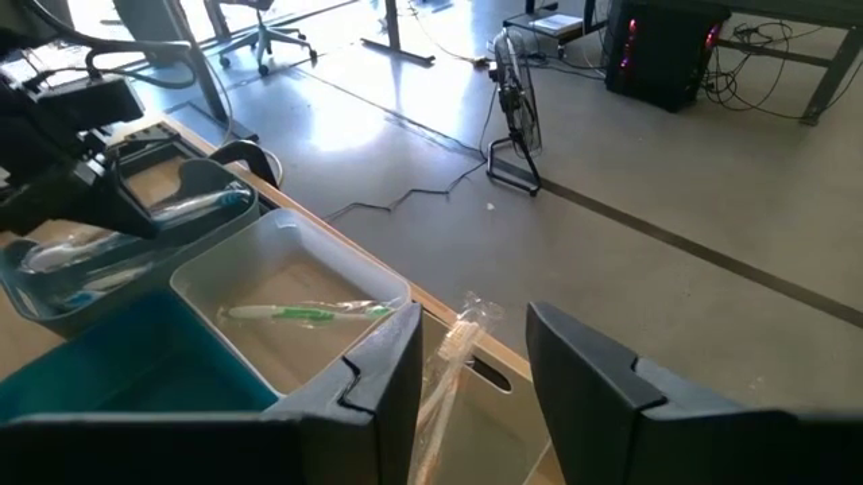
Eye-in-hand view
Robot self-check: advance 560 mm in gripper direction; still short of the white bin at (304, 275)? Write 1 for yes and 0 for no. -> 0
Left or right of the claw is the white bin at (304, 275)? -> left
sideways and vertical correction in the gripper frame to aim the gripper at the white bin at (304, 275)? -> left: 152 mm and down: 135 mm
